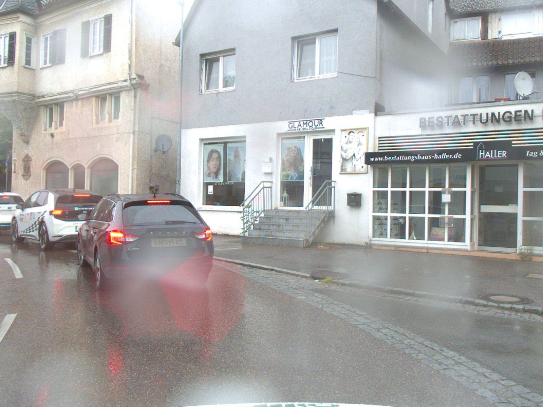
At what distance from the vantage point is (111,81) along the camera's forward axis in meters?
22.3

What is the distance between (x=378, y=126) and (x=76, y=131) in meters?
14.5

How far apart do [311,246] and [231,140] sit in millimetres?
5582

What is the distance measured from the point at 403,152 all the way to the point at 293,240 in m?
3.88

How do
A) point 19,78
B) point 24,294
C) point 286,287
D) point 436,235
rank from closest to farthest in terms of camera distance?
point 24,294 < point 286,287 < point 436,235 < point 19,78

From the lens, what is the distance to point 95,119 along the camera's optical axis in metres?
23.4

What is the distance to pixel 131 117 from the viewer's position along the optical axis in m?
22.0

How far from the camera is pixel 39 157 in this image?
26.1m

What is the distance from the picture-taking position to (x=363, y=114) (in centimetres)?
1598

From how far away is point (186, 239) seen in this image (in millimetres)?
8204

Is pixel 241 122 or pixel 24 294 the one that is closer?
pixel 24 294

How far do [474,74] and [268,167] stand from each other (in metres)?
11.5

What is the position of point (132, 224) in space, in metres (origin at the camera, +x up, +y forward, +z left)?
(-0.29, 8.07, 2.05)

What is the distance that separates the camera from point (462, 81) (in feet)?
78.6

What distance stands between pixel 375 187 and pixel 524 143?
389 centimetres

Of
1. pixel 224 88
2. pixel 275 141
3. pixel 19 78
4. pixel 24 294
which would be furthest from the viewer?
pixel 19 78

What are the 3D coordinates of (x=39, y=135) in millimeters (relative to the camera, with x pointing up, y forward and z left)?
(3115, 26120, 11077)

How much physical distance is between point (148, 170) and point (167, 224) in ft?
47.6

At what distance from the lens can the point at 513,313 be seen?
25.1 feet

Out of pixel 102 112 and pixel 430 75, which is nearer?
pixel 430 75

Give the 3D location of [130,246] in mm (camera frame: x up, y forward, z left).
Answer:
(-587, 7920, 2047)

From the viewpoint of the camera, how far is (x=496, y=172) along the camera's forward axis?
18528mm

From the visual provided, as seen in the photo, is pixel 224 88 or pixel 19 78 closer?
pixel 224 88
